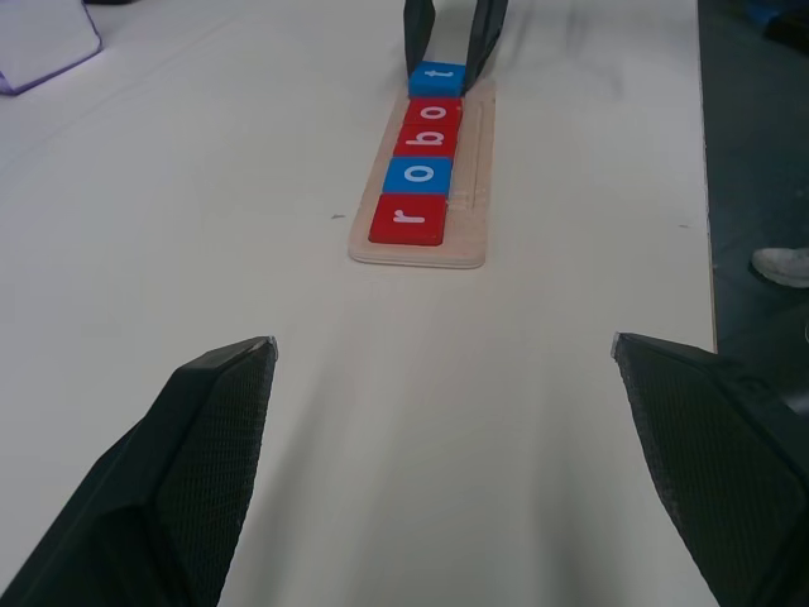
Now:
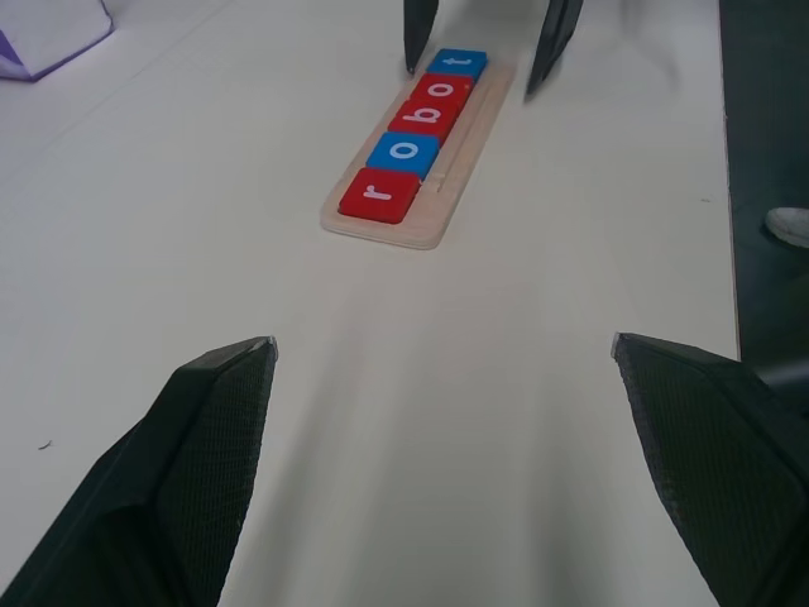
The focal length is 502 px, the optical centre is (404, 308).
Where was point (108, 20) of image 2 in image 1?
[96, 40]
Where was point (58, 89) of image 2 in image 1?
[40, 102]
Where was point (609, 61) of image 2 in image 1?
[591, 89]
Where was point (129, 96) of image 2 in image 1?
[111, 111]
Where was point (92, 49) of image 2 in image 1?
[79, 66]
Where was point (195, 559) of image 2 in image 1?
on the gripper
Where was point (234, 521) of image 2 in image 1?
on the gripper
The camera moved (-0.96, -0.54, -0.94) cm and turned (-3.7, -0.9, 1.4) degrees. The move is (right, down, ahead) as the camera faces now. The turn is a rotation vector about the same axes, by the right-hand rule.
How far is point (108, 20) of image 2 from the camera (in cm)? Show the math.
Same point in image 1: (96, 40)
Lens distortion: small
Corrected for the turn = (96, 40) rotated by (3.7, 0.9, -1.4) degrees = (89, 8)
Disparity in x = 89 - 108 = -19 px
Pixels from centre = 89 - 404 = -315 px
Depth = (focal length × move right - pixels from centre × move ahead) / disparity = (502 × (-0.96) - (-315) × (-0.94)) / (-19) = (-481.92 - 296.1) / (-19) = -778.02 / (-19) = 40.9 cm
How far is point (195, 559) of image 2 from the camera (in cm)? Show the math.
Same point in image 1: it moves with the camera, so can't triangulate
Depth ≈ 6.6 cm
